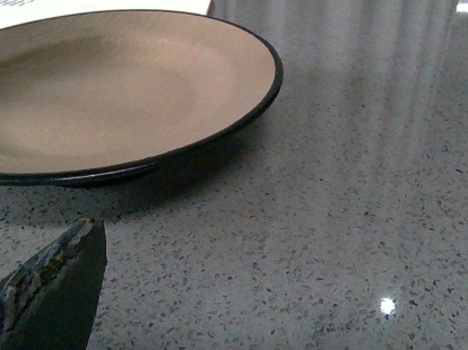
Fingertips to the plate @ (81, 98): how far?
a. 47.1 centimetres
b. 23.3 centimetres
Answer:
b.
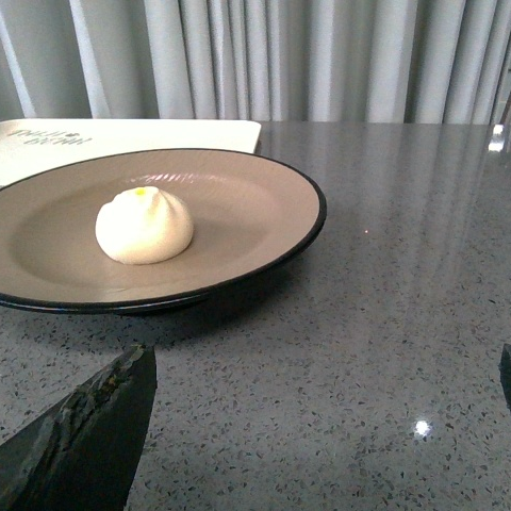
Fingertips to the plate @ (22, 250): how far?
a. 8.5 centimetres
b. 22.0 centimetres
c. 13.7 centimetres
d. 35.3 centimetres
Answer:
b.
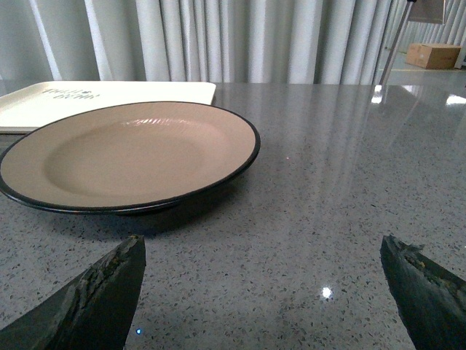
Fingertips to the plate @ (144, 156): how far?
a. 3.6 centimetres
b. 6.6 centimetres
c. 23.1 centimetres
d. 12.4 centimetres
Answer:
c.
